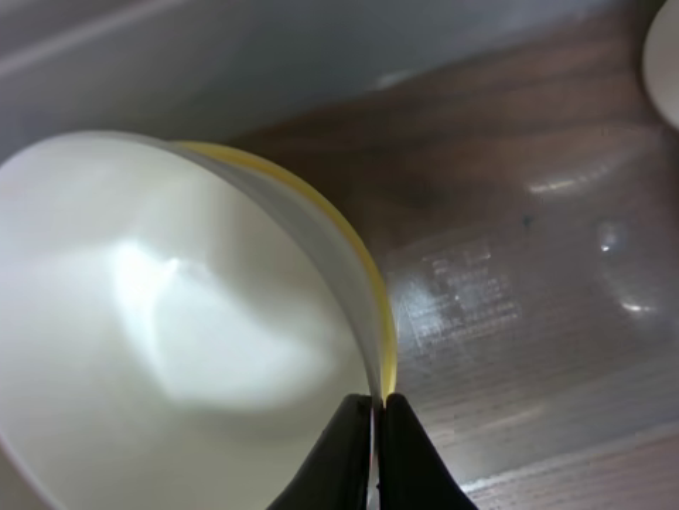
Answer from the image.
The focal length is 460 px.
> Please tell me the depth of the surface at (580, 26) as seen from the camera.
15.9 centimetres
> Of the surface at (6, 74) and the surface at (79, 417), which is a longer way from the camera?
the surface at (6, 74)
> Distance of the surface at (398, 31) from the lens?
16.6 centimetres
